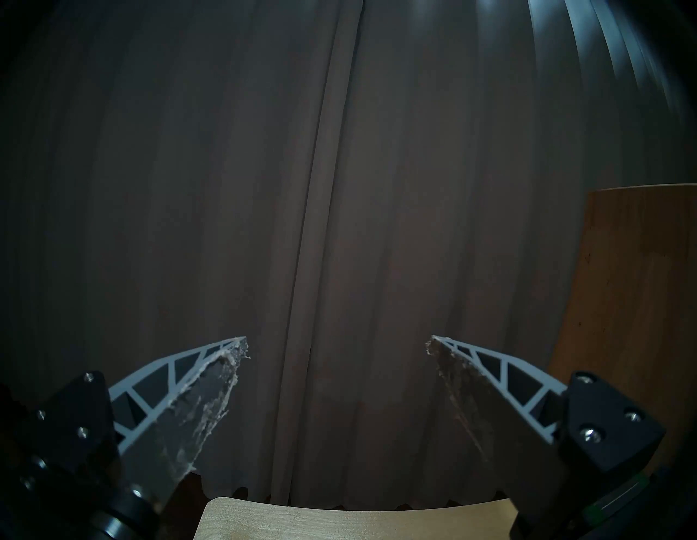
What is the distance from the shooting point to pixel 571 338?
265 millimetres

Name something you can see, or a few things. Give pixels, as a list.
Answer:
- cabinet (635, 290)

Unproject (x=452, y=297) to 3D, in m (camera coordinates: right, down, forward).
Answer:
(0.340, 0.090, 0.824)

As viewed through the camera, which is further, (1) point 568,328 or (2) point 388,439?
(2) point 388,439

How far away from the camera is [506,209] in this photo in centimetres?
81.4

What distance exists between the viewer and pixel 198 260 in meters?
0.742

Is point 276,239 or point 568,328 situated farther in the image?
point 276,239

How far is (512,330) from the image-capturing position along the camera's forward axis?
0.866 meters

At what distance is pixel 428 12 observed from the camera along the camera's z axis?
727 mm

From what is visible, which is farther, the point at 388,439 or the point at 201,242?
the point at 388,439

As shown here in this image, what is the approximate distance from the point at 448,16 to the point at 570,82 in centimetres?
53.0

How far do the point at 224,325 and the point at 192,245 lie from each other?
0.833ft

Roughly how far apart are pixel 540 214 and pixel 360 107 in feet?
2.242

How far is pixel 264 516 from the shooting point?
0.229m

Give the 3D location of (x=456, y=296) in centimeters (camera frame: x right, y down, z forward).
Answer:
(35.8, 9.1, 83.4)

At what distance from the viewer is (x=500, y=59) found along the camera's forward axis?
2.509 feet

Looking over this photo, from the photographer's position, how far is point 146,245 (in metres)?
0.724

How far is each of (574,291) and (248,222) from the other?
2.405ft
